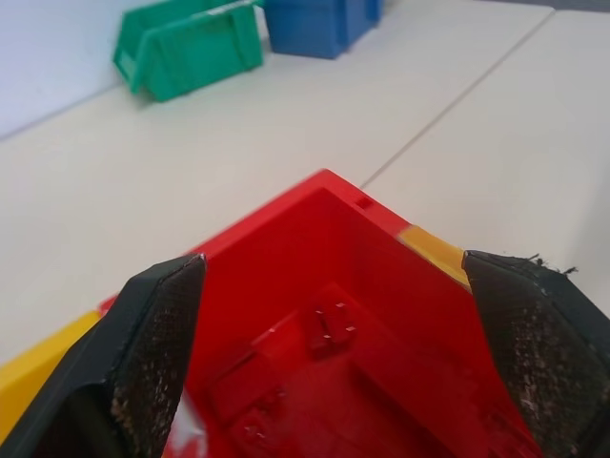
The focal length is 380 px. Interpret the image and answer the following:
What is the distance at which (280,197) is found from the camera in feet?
0.586

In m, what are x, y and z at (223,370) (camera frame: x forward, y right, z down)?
(0.188, -0.041, 0.071)

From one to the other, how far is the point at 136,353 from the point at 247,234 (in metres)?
0.104

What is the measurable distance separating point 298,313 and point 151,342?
5.99 inches

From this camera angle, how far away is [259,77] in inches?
19.08

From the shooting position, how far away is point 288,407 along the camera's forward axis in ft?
0.584

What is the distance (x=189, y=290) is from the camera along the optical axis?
0.280 ft

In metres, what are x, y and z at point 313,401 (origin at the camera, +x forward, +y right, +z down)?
(0.179, 0.004, 0.082)

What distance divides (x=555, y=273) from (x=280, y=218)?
0.117 m

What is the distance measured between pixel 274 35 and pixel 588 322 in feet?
1.799

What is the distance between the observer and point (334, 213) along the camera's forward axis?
0.184 m

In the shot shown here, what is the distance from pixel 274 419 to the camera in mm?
174

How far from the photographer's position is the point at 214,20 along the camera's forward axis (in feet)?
1.473

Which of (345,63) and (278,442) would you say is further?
(345,63)

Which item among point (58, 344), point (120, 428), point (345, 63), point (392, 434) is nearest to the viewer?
point (120, 428)

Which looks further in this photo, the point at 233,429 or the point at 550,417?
the point at 233,429

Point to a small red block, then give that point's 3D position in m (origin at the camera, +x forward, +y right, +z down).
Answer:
[332,327], at (0.201, 0.015, 0.052)

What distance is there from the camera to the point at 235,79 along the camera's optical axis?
49.1 cm
